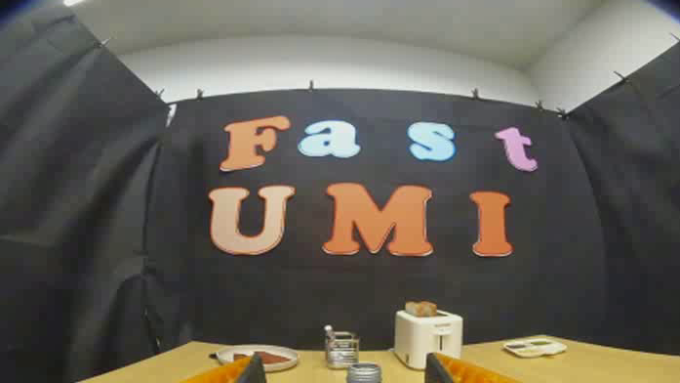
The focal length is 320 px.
Input: The white toaster near x=427, y=337 — depth (mm)?
Output: 566 millimeters
Input: The spot at x=192, y=138 — depth (mm)?
Output: 1011 millimeters
Input: The spot at x=428, y=346 — depth (mm)?
Output: 560 millimeters
Input: The spot at x=415, y=200 — depth (mm)?
Output: 904 millimeters
Input: The spot at x=155, y=290 — depth (mm)?
Output: 815 millimeters
Input: The spot at x=165, y=321 — depth (mm)?
Output: 781 millimeters
Input: distance from camera to the spot at x=235, y=277 (mm)?
Output: 845 millimeters
